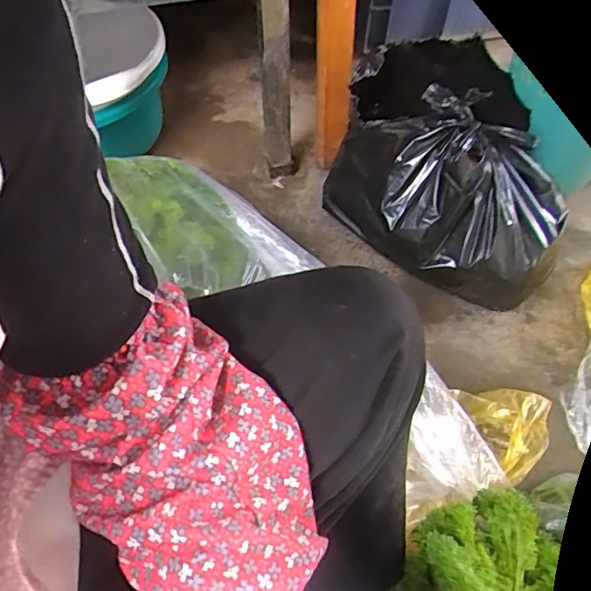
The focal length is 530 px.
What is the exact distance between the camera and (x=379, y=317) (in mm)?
348

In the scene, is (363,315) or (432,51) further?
(432,51)

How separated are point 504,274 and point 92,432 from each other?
0.590m

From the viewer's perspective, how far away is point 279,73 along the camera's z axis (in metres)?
0.810

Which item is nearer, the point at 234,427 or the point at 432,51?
the point at 234,427

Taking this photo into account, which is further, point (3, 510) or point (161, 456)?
point (3, 510)

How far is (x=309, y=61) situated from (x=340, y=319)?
1.050 m

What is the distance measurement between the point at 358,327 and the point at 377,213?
17.70 inches

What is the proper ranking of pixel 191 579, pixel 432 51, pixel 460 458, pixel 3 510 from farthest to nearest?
pixel 432 51
pixel 460 458
pixel 3 510
pixel 191 579

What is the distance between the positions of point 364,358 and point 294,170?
721 millimetres

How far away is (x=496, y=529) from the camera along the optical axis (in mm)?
525

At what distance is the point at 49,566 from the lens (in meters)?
0.307

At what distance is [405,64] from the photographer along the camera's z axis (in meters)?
0.721

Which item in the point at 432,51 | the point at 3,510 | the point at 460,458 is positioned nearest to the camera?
the point at 3,510

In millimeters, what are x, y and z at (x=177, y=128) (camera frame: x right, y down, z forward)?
(-271, -381, 1222)

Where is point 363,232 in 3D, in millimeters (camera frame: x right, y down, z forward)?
(105, -97, 826)

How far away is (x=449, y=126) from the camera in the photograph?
0.692 metres

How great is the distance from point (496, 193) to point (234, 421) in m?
0.517

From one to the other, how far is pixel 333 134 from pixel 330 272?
23.25 inches

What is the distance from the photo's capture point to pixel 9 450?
35.1 centimetres

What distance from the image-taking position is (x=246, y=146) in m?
1.041

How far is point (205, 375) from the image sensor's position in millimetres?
307

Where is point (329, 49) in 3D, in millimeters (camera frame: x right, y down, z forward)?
(50, -363, 789)
